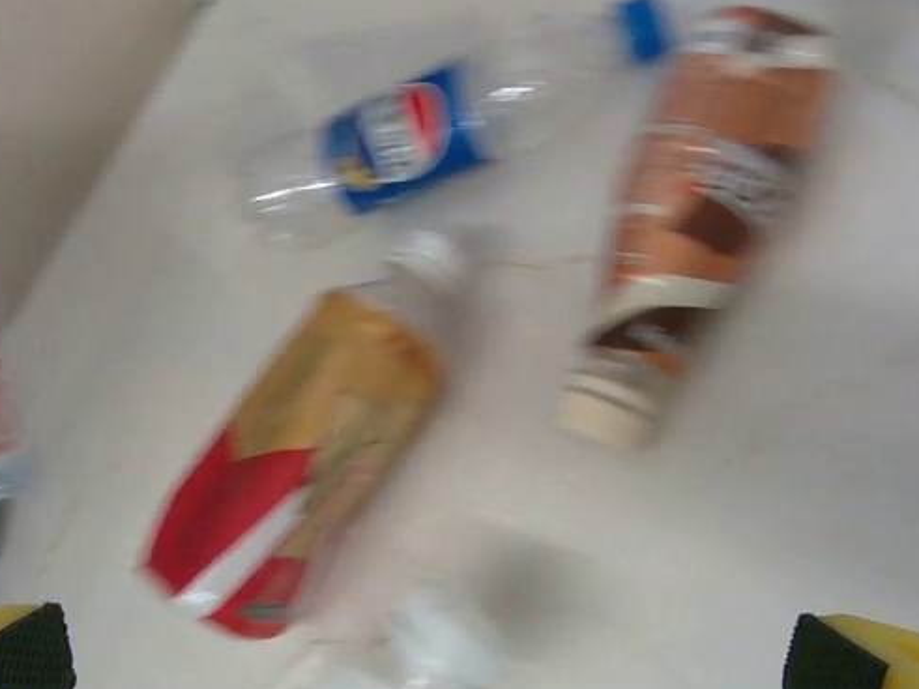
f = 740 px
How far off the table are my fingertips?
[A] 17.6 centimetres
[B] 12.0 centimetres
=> [A]
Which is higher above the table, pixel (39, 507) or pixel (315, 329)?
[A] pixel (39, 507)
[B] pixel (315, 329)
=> [B]
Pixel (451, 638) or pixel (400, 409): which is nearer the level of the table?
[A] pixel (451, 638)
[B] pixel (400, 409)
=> [B]
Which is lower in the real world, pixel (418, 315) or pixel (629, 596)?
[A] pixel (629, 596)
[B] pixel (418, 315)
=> [A]
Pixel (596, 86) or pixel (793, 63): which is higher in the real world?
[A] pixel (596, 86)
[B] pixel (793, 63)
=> [B]
